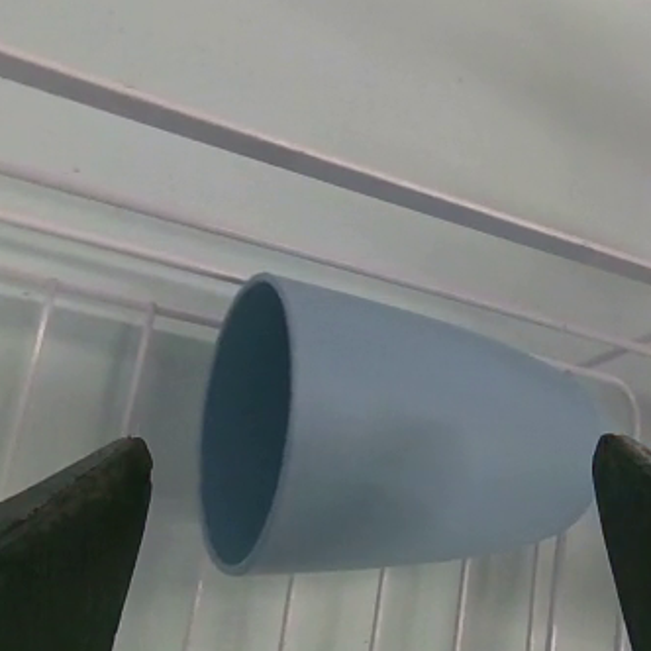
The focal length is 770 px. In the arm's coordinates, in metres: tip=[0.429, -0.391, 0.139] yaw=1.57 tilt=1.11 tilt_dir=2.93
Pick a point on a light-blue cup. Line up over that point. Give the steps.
Light-blue cup: at (379, 434)
Spot straight below the gripper: (319, 466)
Gap right in the image ≈ 0.016 m
Gap up in the image ≈ 0.008 m
Image right, in the arm's axes = (cos(yaw), sin(yaw)) = (cos(1.57), sin(1.57)) = (0.001, 1.000)
Image up, in the arm's axes = (-sin(yaw), cos(yaw)) = (-1.000, 0.001)
Move = gap right * image right + gap up * image up = 0.016 * (0.001, 1.000) + 0.008 * (-1.000, 0.001) = (-0.008, 0.016) m
Goal = tip + move = (0.429, -0.391) + (-0.008, 0.016) = (0.421, -0.375) m
Length of the move = sqrt((-0.008)^2 + 0.016^2) = 0.018 m
Lined up already (within 0.02 m)? 0.018 < 0.02, so yes
